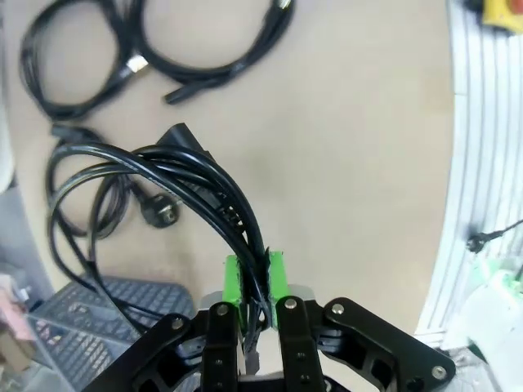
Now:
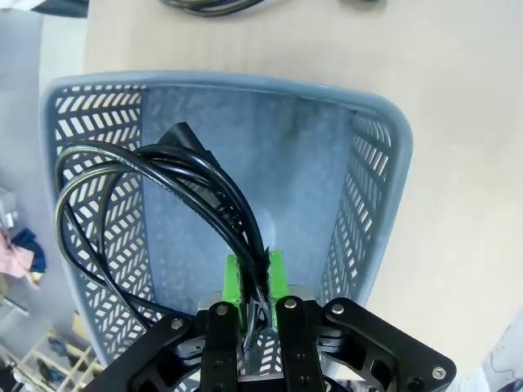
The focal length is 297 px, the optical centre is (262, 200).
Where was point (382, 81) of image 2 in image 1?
[196, 270]
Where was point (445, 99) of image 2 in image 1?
hidden
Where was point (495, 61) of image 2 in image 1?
[286, 234]
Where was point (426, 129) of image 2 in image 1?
hidden
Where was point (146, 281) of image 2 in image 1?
hidden
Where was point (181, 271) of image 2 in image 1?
hidden
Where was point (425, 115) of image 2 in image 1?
hidden
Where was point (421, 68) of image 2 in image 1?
[220, 257]
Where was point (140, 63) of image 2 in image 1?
[68, 260]
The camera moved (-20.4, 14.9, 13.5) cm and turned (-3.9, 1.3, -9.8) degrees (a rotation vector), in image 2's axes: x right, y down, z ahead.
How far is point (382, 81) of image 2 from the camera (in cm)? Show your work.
Match in image 1: (196, 270)
Lens distortion: too large to triangulate
Estimated depth ~ 22.5 cm
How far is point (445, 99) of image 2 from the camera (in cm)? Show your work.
Match in image 1: hidden, so can't triangulate
Estimated depth ~ 21.9 cm
